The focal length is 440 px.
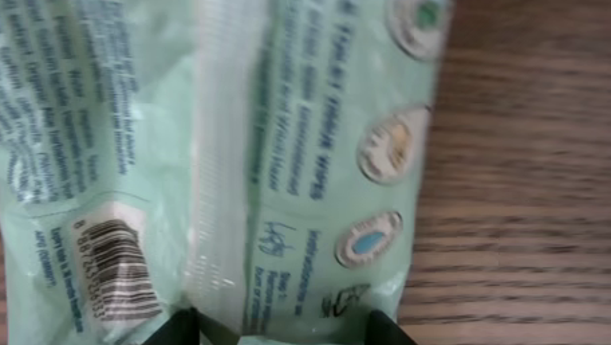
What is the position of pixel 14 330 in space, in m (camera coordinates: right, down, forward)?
(-0.068, 0.037, 0.097)

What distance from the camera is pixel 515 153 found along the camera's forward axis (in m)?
0.095

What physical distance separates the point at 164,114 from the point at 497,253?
79 mm

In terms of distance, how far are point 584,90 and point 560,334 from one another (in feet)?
0.195

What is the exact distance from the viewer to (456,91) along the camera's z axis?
9.0cm

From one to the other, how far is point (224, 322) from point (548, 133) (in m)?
0.081

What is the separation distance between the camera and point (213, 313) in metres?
0.096

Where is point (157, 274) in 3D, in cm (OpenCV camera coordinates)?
(-3.3, 2.3, 9.6)

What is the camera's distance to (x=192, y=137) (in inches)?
3.32

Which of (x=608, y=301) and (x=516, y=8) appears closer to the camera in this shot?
(x=516, y=8)

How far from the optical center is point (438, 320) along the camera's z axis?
106 millimetres

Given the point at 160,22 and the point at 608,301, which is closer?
the point at 160,22

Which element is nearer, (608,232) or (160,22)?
(160,22)

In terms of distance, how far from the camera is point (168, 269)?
0.311ft

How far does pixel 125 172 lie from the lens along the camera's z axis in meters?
0.089

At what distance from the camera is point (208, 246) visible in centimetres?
9.1

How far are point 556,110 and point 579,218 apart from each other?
0.026 meters

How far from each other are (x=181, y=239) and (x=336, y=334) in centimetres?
4.0

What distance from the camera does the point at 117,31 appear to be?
0.258 ft

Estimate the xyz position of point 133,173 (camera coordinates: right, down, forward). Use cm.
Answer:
(-3.6, 0.0, 8.9)

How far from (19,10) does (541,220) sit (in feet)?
0.377
